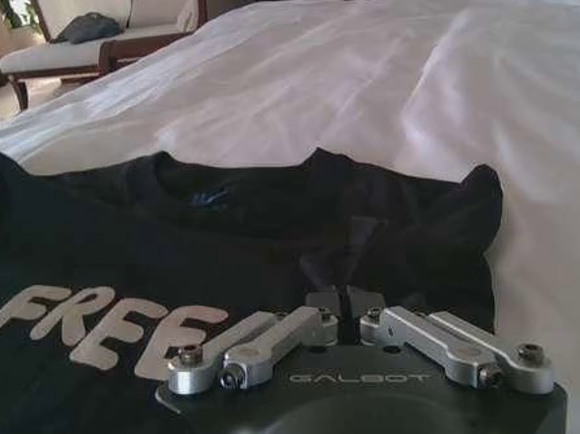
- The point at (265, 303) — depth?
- The point at (265, 303) sits about 11.8 in away.
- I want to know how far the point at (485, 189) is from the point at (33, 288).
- Straight line: 12.3 in.
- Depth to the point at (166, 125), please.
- Somewhere near 24.0 in.
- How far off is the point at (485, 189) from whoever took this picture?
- Close to 13.2 in.
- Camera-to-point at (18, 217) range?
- The camera is 17.7 in from the point at (18, 217).
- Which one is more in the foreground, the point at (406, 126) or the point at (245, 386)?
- The point at (245, 386) is closer to the camera.
